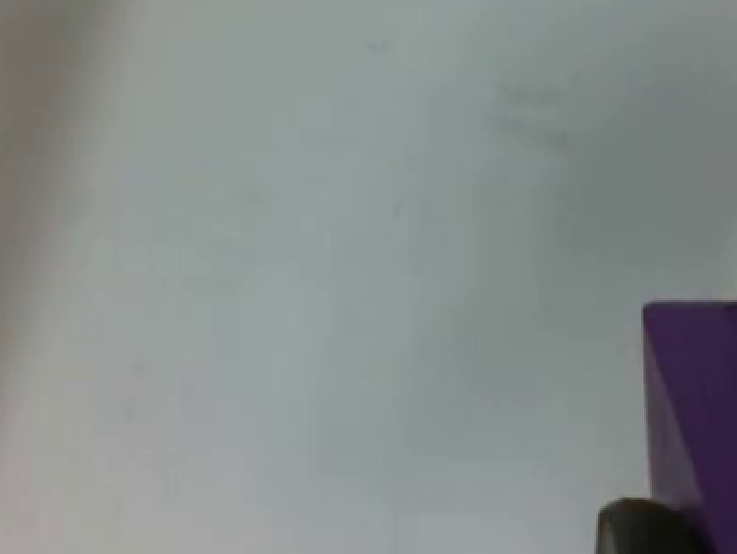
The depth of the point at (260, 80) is 36.5 centimeters.
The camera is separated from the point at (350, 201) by 35.3 centimeters.
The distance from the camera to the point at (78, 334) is 35.1 centimeters.
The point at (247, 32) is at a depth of 36.9 centimeters.
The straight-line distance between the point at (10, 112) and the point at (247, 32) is 8.1 centimeters.
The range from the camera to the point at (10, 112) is 37.0 centimeters.
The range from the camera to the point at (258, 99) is 36.3 centimeters.
